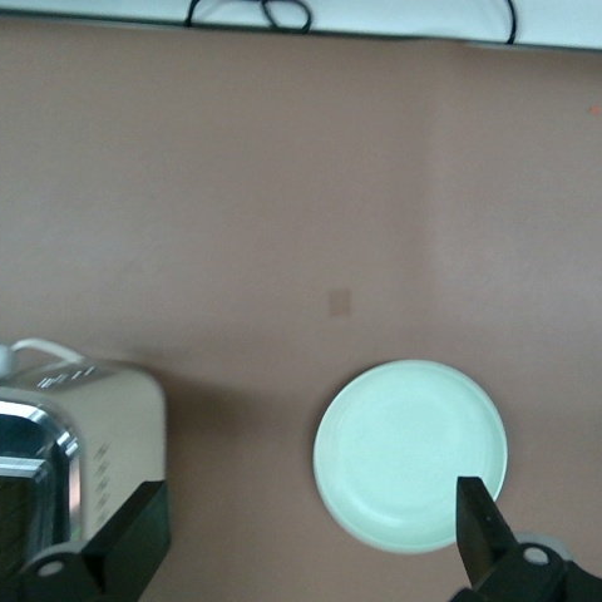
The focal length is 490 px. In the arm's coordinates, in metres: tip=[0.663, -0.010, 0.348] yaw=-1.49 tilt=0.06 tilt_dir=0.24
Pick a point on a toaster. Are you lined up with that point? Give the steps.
Toaster: pixel (48, 444)
Where the gripper would land: (340, 354)
Error right in the picture: about -0.203 m
Error up in the picture: about -0.037 m
Picture right, in the arm's axes = (cos(yaw), sin(yaw)) = (cos(-1.49), sin(-1.49)) = (0.081, -0.997)
Picture up, in the arm's axes = (-sin(yaw), cos(yaw)) = (0.997, 0.081)
Move = error right * picture right + error up * picture up = -0.203 * (0.081, -0.997) + (-0.037) * (0.997, 0.081) = (-0.053, 0.199) m
New position = tip + move = (0.663, -0.010) + (-0.053, 0.199) = (0.610, 0.189) m
Length of the move = sqrt((-0.053)^2 + 0.199^2) = 0.206 m
Lined up (within 0.02 m)? 0.206 >= 0.02, so no
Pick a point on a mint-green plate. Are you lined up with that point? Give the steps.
Mint-green plate: pixel (410, 427)
Where the gripper would land: (340, 354)
Error right in the picture: about 0.073 m
Error up in the picture: about -0.078 m
Picture right, in the arm's axes = (cos(yaw), sin(yaw)) = (cos(-1.49), sin(-1.49)) = (0.081, -0.997)
Picture up, in the arm's axes = (-sin(yaw), cos(yaw)) = (0.997, 0.081)
Move = error right * picture right + error up * picture up = 0.073 * (0.081, -0.997) + (-0.078) * (0.997, 0.081) = (-0.072, -0.079) m
New position = tip + move = (0.663, -0.010) + (-0.072, -0.079) = (0.591, -0.089) m
Length of the move = sqrt((-0.072)^2 + (-0.079)^2) = 0.107 m
Lined up (within 0.02 m)? 0.107 >= 0.02, so no
